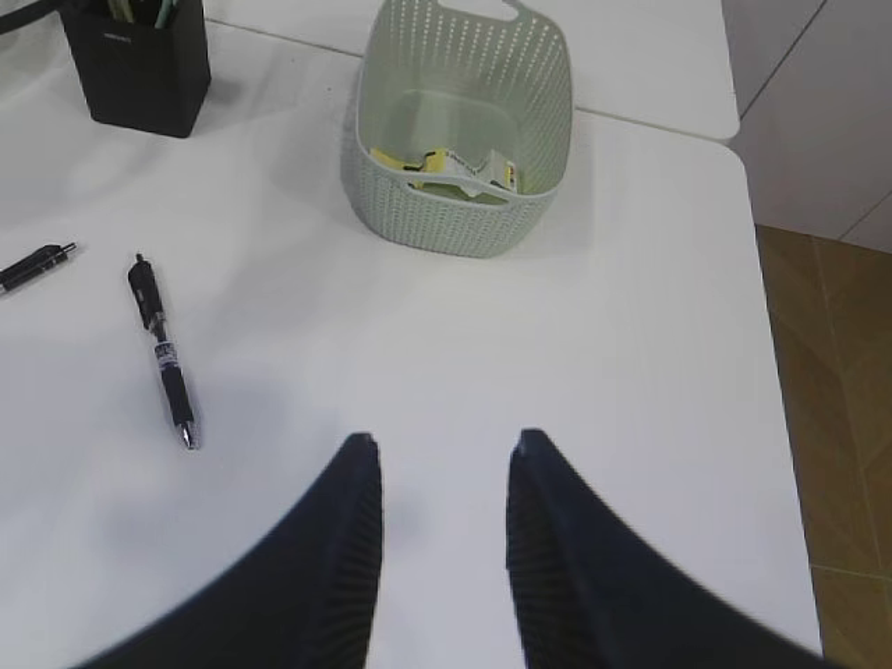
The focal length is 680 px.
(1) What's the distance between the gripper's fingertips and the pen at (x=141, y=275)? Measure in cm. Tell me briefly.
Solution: approx 39.9 cm
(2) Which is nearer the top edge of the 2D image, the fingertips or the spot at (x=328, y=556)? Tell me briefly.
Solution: The fingertips are closer to the top edge than the spot at (x=328, y=556).
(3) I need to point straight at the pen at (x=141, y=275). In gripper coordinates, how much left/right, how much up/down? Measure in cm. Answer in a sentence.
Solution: You'd move 19.5 cm to the left and 9.7 cm down.
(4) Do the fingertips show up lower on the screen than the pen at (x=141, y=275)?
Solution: Yes.
